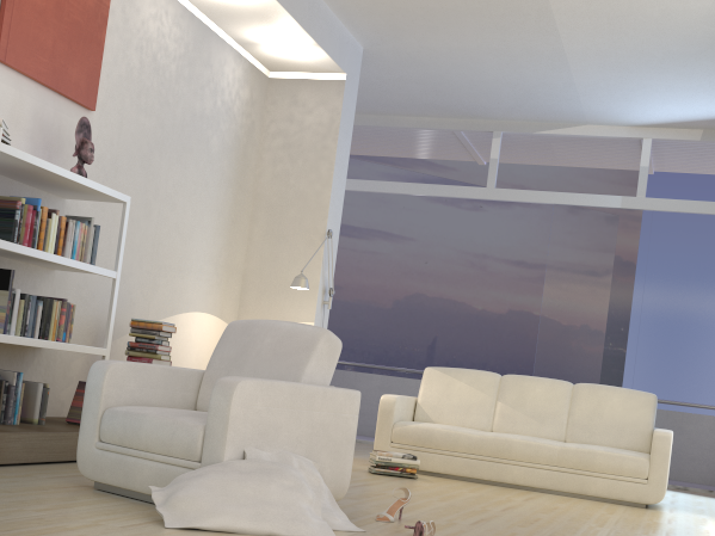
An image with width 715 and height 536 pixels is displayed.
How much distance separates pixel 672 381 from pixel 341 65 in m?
4.56

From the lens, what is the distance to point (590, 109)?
1054 cm

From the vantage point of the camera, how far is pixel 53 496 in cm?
420

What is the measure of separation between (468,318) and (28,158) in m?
11.9

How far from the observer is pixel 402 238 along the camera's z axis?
1635 centimetres

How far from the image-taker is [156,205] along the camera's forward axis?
25.1 ft

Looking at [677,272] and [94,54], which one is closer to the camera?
[94,54]

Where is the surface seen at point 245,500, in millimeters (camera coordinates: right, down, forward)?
(-421, 873, 3917)

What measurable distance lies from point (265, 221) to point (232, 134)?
85cm

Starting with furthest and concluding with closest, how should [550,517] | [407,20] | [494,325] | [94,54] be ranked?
[494,325] → [407,20] → [94,54] → [550,517]

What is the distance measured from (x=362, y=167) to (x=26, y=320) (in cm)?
1086

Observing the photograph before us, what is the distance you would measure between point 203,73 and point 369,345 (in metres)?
8.40

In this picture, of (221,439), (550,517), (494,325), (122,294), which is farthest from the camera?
(494,325)

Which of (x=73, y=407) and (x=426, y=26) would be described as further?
(x=426, y=26)

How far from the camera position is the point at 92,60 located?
21.9ft

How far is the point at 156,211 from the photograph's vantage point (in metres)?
7.66

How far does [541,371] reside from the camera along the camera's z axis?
10.9 m

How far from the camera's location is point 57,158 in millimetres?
6446

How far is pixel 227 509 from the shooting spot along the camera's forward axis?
152 inches

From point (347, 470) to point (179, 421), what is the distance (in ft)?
2.87

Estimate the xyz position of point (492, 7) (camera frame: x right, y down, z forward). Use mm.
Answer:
(1023, -1970, 8222)

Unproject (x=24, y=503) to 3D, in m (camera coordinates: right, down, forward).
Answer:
(-1.25, 0.88, 3.91)
